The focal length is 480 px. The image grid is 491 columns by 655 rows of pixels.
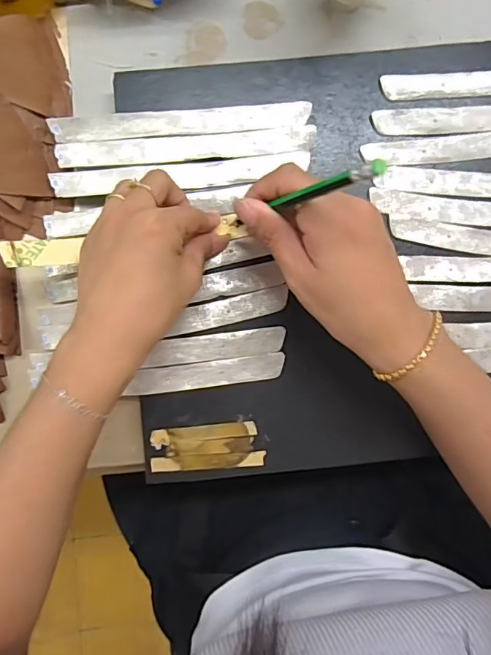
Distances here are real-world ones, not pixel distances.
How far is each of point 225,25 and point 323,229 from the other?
22.4cm

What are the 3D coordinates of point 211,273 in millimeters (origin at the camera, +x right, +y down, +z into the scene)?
(-25, -40, 352)

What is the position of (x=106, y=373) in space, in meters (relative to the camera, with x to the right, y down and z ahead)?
(-0.079, 0.026, 0.272)

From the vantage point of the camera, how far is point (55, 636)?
1091mm

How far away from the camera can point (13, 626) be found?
0.286 metres

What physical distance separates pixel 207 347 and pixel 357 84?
0.743 ft

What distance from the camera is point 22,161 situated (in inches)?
13.73

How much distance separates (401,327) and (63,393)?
194 mm

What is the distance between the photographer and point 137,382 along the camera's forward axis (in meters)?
0.355

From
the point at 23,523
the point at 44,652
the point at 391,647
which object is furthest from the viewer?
the point at 44,652

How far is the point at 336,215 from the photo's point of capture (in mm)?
260

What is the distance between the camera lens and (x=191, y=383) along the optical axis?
35.3 cm

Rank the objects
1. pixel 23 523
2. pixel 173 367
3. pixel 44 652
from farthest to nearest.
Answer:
pixel 44 652 > pixel 173 367 > pixel 23 523

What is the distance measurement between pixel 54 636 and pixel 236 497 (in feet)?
3.074

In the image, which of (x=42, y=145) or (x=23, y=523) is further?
(x=42, y=145)

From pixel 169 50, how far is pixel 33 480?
12.75 inches

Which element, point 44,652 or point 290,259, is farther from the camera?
point 44,652

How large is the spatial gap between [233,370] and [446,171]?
0.703 ft

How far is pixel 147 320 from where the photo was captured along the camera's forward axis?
0.900 ft

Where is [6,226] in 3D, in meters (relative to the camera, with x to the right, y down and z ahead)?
(-0.184, -0.077, 0.359)

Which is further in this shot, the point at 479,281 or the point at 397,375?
the point at 479,281

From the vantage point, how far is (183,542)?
0.433m

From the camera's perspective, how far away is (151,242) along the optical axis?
0.888ft
